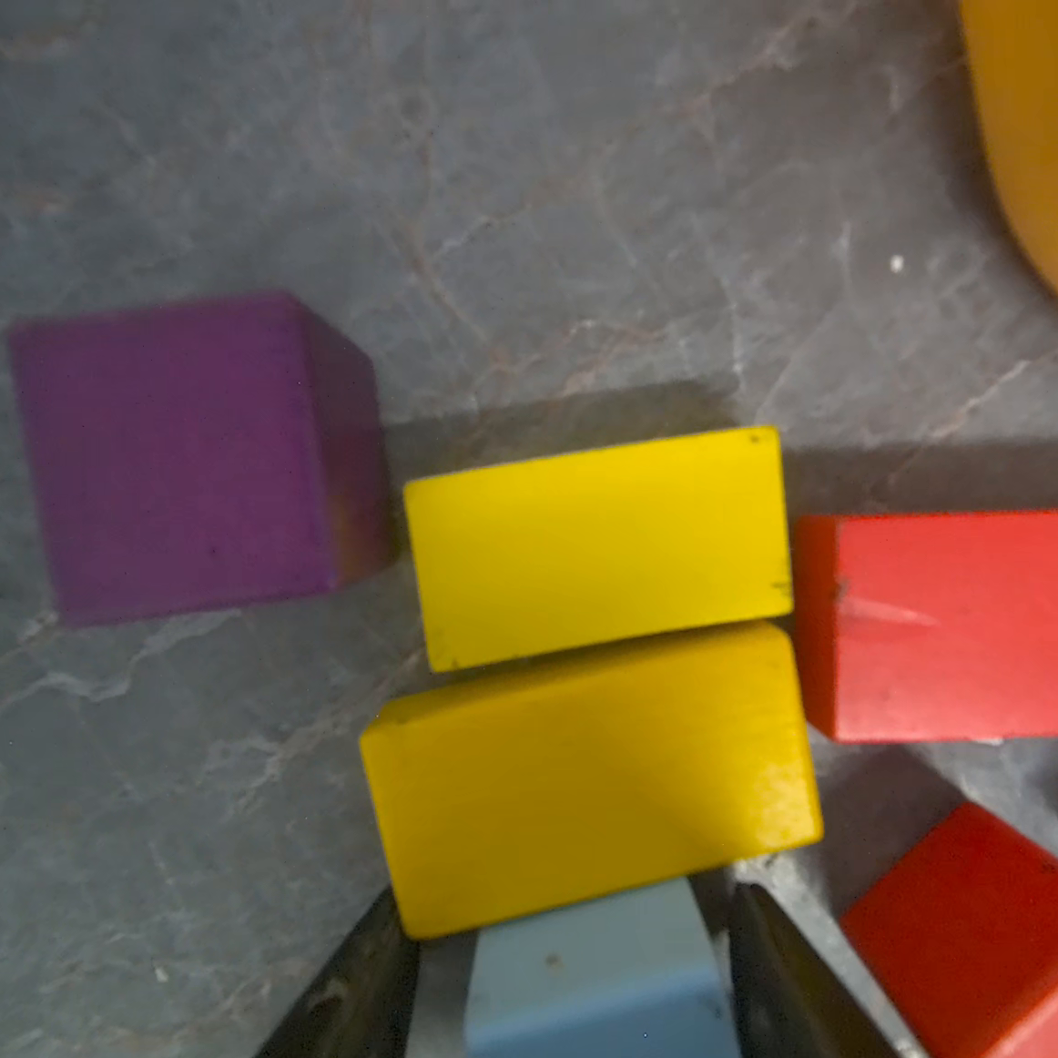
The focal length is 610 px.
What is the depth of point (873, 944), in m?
0.091
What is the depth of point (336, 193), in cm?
8.8
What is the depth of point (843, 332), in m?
0.093
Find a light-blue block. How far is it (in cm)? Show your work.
Location: (598, 1003)
Endpoints: (465, 1034), (722, 984)
Apparent size = sqrt((722 - 465)**2 + (1034 - 984)**2) = 262 px
Real size ~ 3.1 cm
Distance from the camera = focal length * real size / apparent size = 610 * 3.1 / 262 = 7.2 cm
